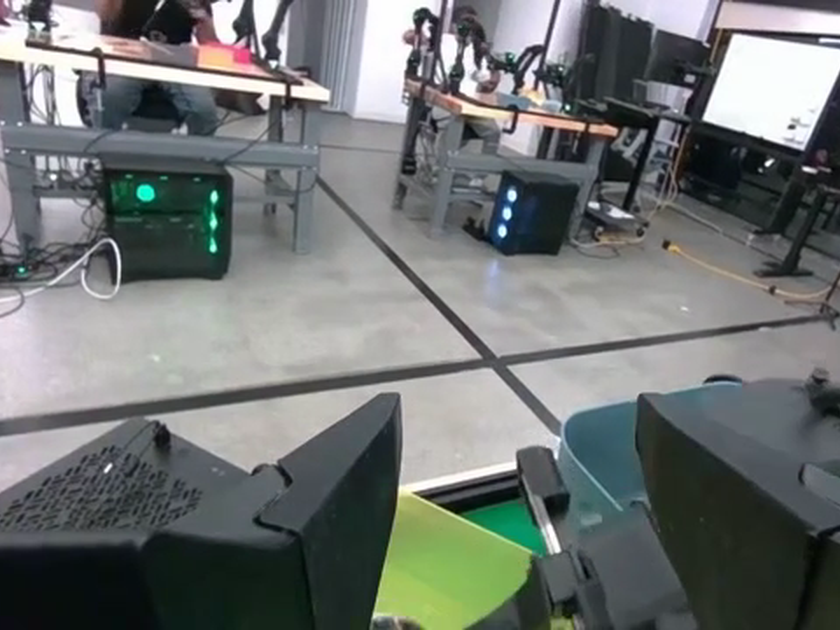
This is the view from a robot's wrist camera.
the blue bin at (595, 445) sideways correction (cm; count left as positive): -9.5
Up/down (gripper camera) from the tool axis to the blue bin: down
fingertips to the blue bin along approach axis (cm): 31.3
